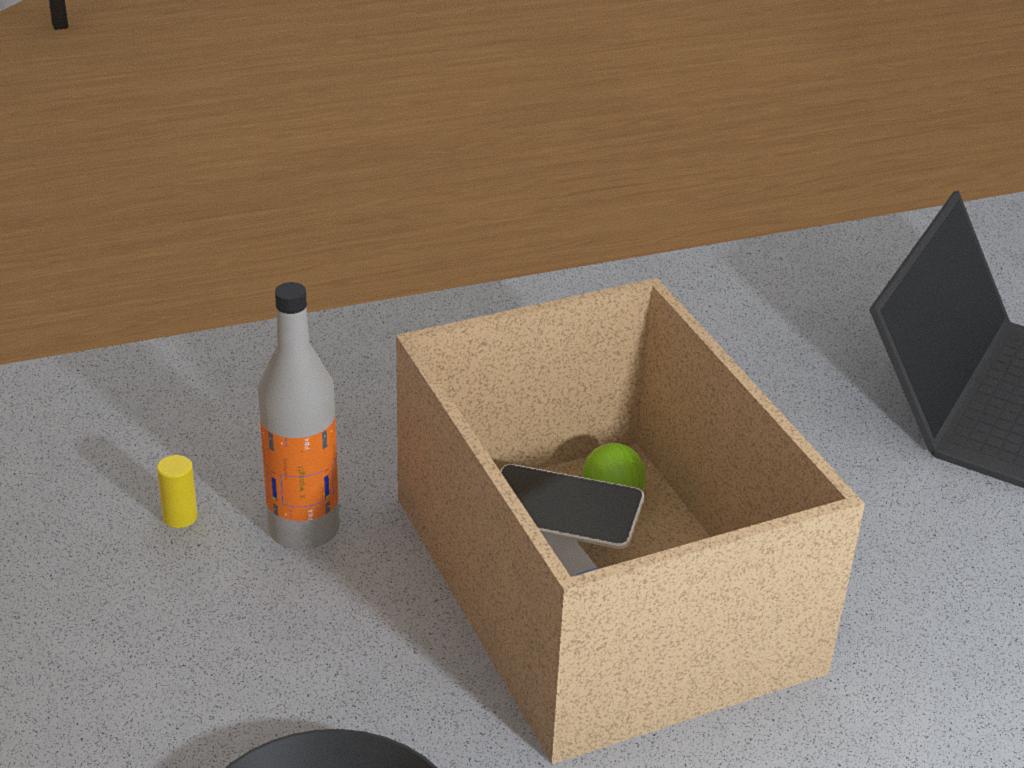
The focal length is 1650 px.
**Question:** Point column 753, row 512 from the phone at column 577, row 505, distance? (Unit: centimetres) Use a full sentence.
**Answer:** Point column 753, row 512 and the phone at column 577, row 505 sit about 18 cm from each other.

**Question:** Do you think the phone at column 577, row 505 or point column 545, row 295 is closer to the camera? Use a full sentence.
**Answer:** Between the phone at column 577, row 505 and point column 545, row 295, the one more in the foreground is the phone at column 577, row 505.

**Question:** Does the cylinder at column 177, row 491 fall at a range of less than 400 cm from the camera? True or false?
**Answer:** True.

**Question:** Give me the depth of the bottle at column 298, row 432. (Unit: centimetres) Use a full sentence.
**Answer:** Relative to the camera, the bottle at column 298, row 432 sits at a depth of 164 cm.

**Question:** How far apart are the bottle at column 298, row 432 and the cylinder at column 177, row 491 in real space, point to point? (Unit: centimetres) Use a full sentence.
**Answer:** In the real scene, the bottle at column 298, row 432 and the cylinder at column 177, row 491 are separated by 17 cm, point to point.

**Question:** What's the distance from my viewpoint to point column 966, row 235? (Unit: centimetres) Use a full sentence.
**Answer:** The camera is separated from point column 966, row 235 by 204 cm.

